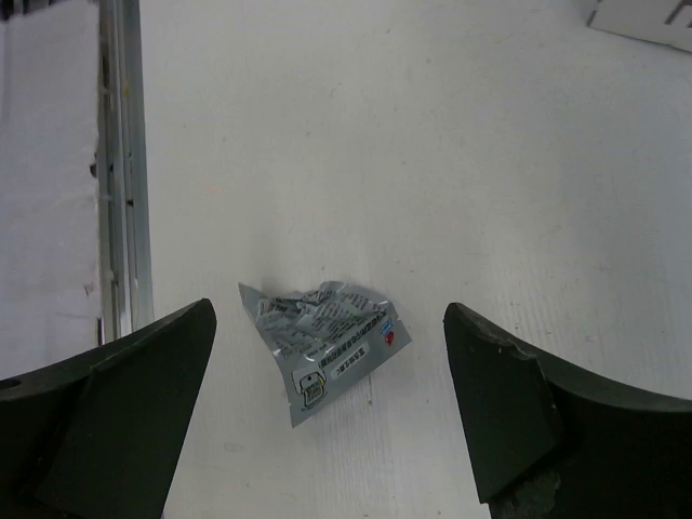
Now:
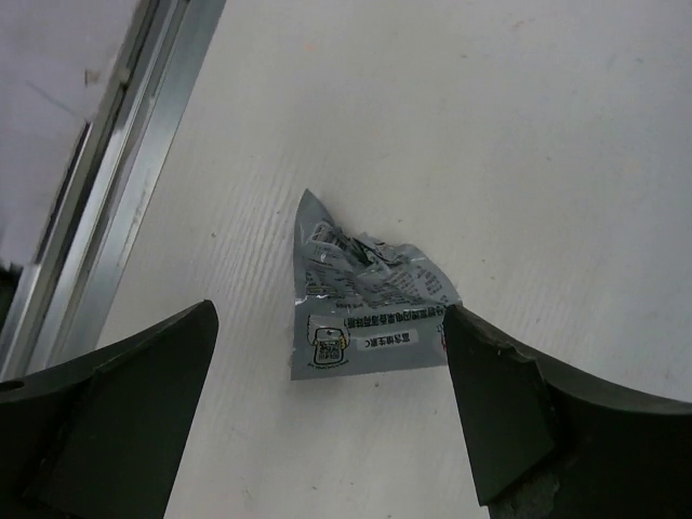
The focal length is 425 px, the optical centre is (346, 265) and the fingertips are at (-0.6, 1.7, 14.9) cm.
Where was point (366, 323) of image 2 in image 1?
[333, 357]
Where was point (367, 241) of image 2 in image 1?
[297, 296]
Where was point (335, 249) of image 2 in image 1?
[276, 313]
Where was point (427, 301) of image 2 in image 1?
[364, 315]
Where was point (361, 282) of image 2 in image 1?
[303, 327]
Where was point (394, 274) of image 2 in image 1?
[320, 308]
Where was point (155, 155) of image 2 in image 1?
[150, 316]
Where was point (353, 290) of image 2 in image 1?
[310, 337]
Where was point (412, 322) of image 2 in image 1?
[363, 337]
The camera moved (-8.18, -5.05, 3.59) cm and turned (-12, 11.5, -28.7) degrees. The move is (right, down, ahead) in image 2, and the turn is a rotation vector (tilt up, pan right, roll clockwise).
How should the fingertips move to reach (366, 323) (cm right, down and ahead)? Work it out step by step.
Same point in image 1: (333, 357)
Lens distortion: small
Without the rotation = (333, 357) rotated by (12, -11.5, 28.7) degrees = (229, 233)
Disparity in x = 229 − 366 = -137 px
Pixels from centre = 229 − 346 = -117 px
Depth = (focal length × move right − pixels from centre × move ahead) ÷ disparity = (425 × (-8.18) − (-117) × 3.59) ÷ (-137) = (-3476.5 − (-420.03)) ÷ (-137) = -3056.47 ÷ (-137) = 22.3 cm
Right of the camera = (x − centre x) × depth ÷ focal length = (366 − 346) × 22.3 ÷ 425 = 1.0 cm
Down from the camera = (y − centre y) × depth ÷ focal length = (323 − 265) × 22.3 ÷ 425 = 3.0 cm
Offset = (right, down, depth) − fingertips = (1.0, 3.0, 22.3) − (-0.6, 1.7, 14.9) = (1.6, 1.3, 7.4) cm
Between the fingers? no
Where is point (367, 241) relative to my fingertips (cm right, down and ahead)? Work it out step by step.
Same point in image 1: (297, 296)
Lens distortion: small
Without the rotation = (297, 296) rotated by (12, -11.5, 28.7) degrees = (223, 158)
Disparity in x = 223 − 367 = -144 px
Pixels from centre = 223 − 346 = -123 px
Depth = (focal length × move right − pixels from centre × move ahead) ÷ disparity = (425 × (-8.18) − (-123) × 3.59) ÷ (-144) = (-3476.5 − (-441.57)) ÷ (-144) = -3034.93 ÷ (-144) = 21.1 cm
Right of the camera = (x − centre x) × depth ÷ focal length = (367 − 346) × 21.1 ÷ 425 = 1.0 cm
Down from the camera = (y − centre y) × depth ÷ focal length = (241 − 265) × 21.1 ÷ 425 = -1.2 cm
Offset = (right, down, depth) − fingertips = (1.0, -1.2, 21.1) − (-0.6, 1.7, 14.9) = (1.6, -2.9, 6.2) cm
Between the fingers? no
